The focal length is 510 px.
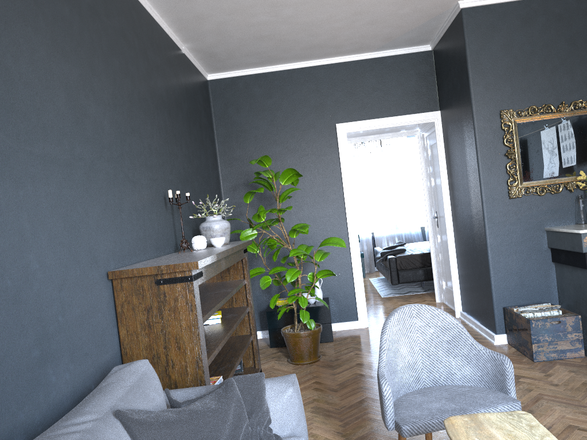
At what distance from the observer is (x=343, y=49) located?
5329mm

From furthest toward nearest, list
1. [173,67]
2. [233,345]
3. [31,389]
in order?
[173,67] → [233,345] → [31,389]

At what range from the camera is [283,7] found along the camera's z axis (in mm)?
4065

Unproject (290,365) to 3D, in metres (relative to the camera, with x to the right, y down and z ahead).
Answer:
(-0.03, 1.23, 4.57)

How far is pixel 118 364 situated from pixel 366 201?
805cm

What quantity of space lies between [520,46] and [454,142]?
1.07 metres

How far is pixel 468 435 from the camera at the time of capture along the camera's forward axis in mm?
1685

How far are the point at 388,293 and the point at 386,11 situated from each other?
4.36 meters

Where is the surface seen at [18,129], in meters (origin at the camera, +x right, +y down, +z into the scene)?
(-1.03, -0.37, 1.91)

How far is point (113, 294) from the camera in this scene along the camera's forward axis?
257cm

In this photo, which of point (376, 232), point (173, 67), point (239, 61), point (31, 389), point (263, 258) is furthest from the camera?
point (376, 232)

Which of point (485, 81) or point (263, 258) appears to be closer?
point (485, 81)

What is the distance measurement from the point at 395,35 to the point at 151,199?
3137mm

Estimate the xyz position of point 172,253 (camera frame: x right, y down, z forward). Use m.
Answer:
(-0.84, 0.18, 3.55)

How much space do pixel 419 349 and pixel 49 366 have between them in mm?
1683

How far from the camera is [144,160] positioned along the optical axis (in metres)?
3.28

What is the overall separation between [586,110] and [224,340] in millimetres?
3588

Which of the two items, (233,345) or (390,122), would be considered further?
(390,122)

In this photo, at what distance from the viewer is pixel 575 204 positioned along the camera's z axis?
4.41 metres

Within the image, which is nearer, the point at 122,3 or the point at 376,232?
the point at 122,3

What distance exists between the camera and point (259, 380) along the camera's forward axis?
2192mm

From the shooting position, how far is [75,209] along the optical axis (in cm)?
228

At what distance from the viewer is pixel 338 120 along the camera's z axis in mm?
5623
